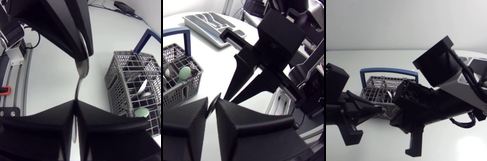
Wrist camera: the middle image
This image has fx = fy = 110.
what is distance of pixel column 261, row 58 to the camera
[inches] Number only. 5.5
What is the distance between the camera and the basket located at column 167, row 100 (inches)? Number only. 8.0
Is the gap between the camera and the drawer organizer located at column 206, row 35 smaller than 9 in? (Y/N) N
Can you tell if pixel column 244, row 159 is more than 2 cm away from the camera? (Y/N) Y
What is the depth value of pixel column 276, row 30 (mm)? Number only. 87
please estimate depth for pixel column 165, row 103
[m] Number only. 0.203
